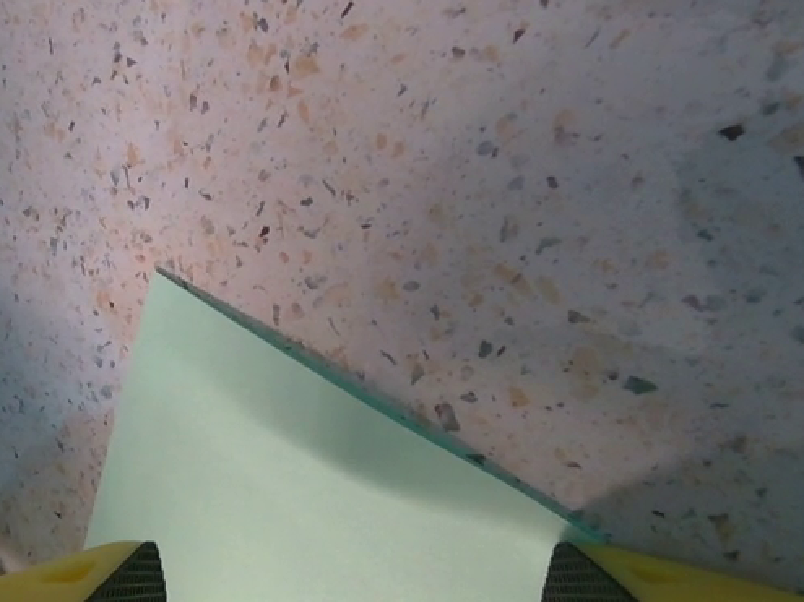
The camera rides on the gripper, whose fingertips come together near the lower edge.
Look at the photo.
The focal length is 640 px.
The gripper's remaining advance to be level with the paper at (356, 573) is 15 mm.
